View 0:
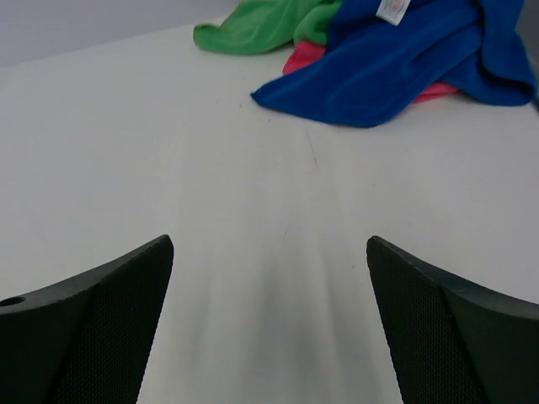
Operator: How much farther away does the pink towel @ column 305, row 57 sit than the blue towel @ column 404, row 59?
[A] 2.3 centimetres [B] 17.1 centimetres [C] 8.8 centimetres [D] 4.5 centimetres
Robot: C
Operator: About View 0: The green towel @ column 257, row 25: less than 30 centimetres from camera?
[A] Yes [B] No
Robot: B
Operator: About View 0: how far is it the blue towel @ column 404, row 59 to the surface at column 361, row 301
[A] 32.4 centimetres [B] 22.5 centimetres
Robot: B
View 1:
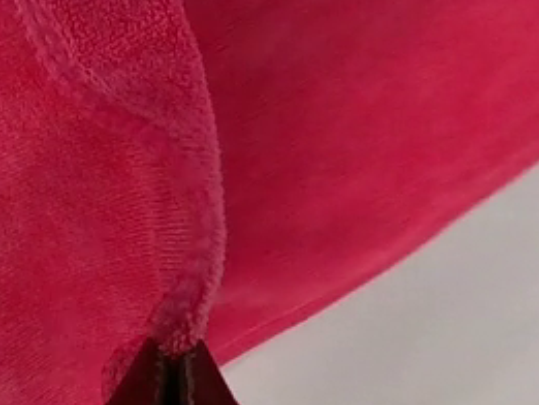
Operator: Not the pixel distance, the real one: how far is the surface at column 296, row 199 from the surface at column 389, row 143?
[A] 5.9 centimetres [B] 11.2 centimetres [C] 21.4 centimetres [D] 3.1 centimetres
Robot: D
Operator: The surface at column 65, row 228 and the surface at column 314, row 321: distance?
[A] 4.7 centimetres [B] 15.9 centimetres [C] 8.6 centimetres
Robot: C
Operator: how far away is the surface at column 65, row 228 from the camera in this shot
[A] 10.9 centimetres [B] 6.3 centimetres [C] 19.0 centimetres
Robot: C
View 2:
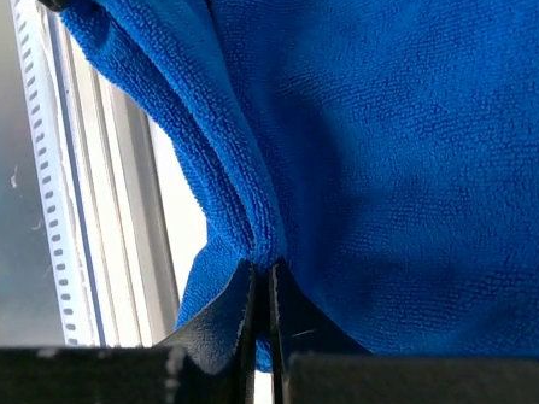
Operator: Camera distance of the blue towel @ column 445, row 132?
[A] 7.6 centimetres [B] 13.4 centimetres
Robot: B
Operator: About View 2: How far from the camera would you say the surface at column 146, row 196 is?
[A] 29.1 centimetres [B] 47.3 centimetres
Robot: A
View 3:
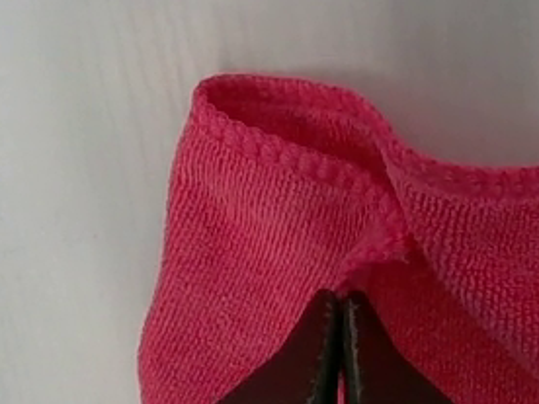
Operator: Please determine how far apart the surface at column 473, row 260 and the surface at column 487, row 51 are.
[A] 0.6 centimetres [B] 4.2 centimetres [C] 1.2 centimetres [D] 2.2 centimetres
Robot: B
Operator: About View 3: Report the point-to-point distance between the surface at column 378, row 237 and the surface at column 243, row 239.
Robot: 3.1 centimetres
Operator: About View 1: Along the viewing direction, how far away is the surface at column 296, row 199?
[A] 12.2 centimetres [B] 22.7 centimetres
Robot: B
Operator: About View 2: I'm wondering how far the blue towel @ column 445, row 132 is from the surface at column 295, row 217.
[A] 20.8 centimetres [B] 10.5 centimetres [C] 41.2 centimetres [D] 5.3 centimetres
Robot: D
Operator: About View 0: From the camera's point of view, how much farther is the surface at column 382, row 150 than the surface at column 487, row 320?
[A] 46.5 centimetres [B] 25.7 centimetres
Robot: B
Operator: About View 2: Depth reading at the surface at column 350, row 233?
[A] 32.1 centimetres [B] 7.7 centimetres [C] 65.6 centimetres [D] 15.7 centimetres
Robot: D
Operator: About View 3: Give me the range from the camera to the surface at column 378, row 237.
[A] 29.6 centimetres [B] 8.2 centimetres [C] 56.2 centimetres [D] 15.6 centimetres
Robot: D
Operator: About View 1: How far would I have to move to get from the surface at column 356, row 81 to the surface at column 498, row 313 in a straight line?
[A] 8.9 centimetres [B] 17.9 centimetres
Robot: A
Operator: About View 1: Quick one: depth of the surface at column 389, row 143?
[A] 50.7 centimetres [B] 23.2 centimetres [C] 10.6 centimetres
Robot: B
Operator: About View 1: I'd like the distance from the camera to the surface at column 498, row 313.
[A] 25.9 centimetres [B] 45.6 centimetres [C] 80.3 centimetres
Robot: A
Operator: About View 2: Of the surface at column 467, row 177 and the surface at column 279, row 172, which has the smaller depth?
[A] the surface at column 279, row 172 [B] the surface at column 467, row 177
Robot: B
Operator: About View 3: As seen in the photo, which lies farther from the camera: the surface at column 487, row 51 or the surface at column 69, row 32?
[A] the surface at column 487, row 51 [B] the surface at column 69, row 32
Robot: B
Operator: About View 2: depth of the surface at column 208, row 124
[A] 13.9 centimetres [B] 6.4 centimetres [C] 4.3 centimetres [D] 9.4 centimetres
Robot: A
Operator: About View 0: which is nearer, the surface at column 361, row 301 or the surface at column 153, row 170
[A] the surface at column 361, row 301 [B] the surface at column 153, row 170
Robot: A
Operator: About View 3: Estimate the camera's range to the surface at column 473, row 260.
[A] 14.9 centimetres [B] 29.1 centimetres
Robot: A
